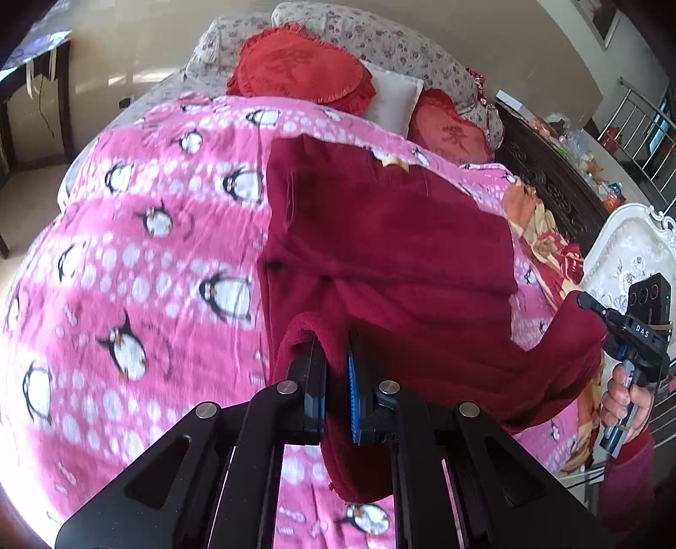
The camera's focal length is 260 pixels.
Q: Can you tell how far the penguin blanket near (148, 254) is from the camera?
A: 207 mm
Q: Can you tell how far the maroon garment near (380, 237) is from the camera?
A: 302 mm
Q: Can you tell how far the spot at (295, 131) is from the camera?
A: 335 mm
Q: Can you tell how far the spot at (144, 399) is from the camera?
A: 151 mm
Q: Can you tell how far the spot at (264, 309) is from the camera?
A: 239 mm
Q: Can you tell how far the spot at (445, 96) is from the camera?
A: 802 mm
